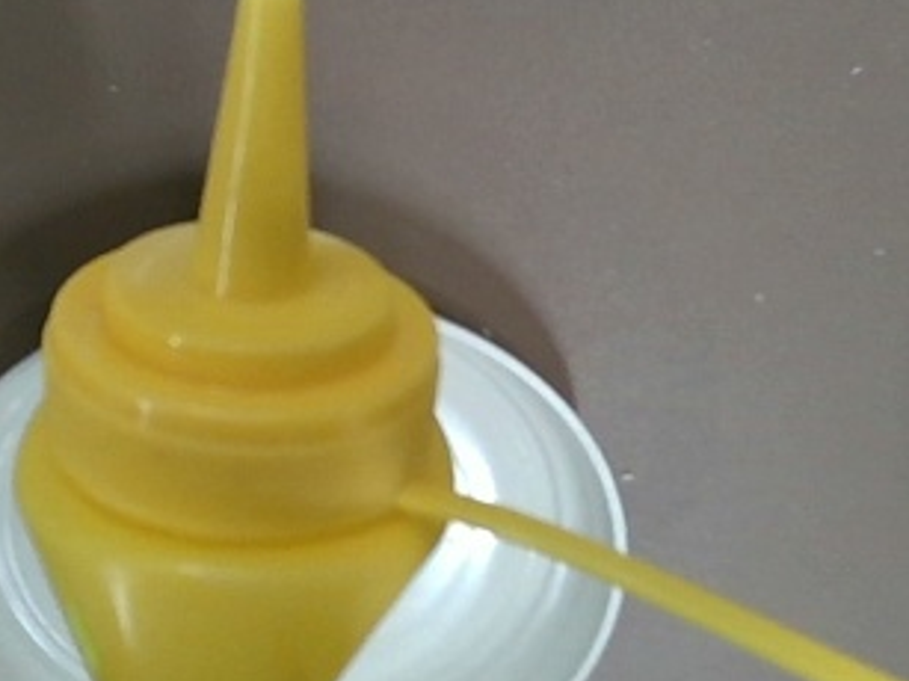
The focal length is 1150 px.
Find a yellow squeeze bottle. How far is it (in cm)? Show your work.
Position in the image: (229, 442)
Edge pixels: (35, 538), (432, 411)
Span in the image = sqrt((432 - 35)**2 + (538 - 411)**2) = 417 px
Actual span ~ 3.9 cm
Depth = focal length * actual span / span in the image = 1150 * 3.9 / 417 = 10.8 cm
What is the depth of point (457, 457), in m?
0.32
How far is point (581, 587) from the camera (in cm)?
33.5
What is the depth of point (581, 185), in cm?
29.4
